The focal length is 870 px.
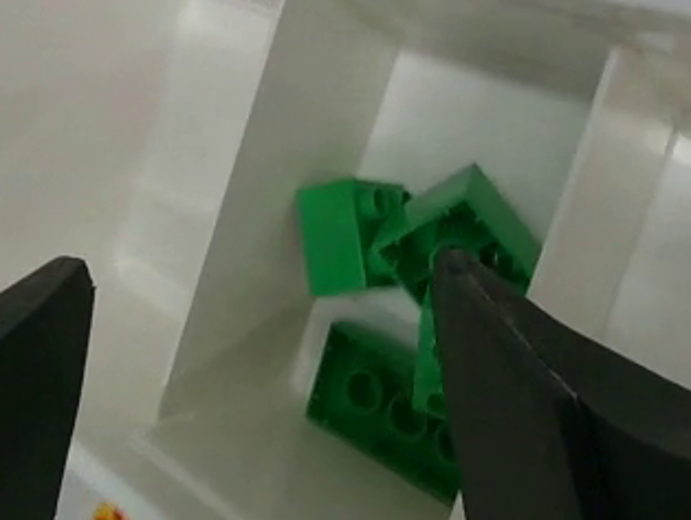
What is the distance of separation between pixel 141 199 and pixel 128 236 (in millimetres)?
16

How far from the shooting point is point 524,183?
9.67 inches

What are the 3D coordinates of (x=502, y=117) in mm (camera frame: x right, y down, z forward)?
(45, -41, 248)

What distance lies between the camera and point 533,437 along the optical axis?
3.57 inches

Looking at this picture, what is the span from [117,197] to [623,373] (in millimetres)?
263

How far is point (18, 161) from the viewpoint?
0.290 metres

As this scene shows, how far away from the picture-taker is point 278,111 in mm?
226

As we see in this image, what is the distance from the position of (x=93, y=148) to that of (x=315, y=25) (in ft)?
0.403

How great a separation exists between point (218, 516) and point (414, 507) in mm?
57

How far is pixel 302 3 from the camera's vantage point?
0.217m

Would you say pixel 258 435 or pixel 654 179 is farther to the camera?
pixel 258 435

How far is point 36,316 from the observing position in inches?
4.55

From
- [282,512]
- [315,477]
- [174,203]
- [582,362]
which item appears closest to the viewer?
[582,362]

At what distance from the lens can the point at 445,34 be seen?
24.1 centimetres

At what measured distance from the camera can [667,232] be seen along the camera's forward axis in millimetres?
224

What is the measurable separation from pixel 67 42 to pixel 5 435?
0.211 m

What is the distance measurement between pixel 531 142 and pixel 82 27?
0.156m

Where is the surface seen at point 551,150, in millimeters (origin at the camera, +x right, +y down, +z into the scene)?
(56, -30, 241)

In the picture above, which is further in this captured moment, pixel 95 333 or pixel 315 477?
pixel 95 333

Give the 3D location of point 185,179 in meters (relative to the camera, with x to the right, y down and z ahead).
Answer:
(-0.059, -0.030, 0.318)

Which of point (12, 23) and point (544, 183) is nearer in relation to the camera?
point (544, 183)

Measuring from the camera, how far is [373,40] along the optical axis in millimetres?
250

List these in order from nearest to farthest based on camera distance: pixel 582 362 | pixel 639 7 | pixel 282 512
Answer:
pixel 582 362 → pixel 639 7 → pixel 282 512
